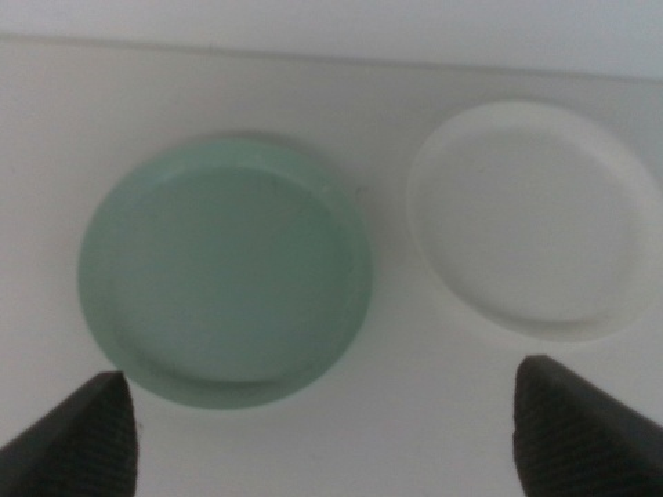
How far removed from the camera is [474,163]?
49.0cm

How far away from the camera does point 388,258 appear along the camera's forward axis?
443 millimetres

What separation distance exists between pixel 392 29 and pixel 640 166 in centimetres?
22.3

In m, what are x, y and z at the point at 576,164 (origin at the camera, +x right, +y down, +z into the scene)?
(0.195, -0.066, 0.507)

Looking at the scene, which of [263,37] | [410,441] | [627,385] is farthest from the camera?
[263,37]

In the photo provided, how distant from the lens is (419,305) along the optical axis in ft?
1.412

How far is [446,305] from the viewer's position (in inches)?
17.06

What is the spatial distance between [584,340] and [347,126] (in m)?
0.231

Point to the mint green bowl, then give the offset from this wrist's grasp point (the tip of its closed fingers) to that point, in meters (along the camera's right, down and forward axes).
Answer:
(224,269), offset (-0.072, -0.017, 0.303)

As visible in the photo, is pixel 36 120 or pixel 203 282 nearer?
pixel 203 282

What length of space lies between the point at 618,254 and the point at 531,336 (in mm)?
107

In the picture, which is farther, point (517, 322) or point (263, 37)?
point (263, 37)

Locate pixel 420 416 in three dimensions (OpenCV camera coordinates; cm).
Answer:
(5.6, 10.6, 39.8)

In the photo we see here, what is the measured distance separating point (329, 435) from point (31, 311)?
205 millimetres

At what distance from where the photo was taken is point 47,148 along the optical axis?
1.471 ft

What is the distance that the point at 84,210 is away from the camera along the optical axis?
43.1cm

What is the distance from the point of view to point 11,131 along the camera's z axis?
451 millimetres

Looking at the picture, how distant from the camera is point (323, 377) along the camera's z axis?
15.77 inches
